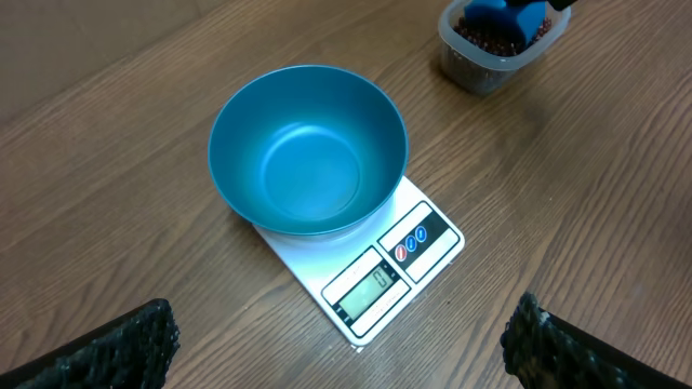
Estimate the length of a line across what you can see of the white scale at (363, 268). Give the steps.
True span ≈ 15.1 cm
Edge pixels: (307, 289), (420, 190)
Span in the image = √((420 − 307)² + (289 − 190)²) = 150 px
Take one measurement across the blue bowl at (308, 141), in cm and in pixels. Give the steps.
True span ≈ 16.6 cm
Edge pixels: (209, 149), (408, 149)
Span in the image = 408 − 209 = 199 px
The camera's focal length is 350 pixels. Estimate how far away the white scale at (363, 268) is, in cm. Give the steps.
Distance = focal length × true span / span in the image = 350 × 15.1 / 150 = 35.2 cm
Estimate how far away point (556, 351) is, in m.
0.077
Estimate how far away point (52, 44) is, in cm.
40.6
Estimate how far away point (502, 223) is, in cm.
37.7
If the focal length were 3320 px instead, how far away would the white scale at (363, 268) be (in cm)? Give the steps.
Distance = focal length × true span / span in the image = 3320 × 15.1 / 150 = 334.2 cm
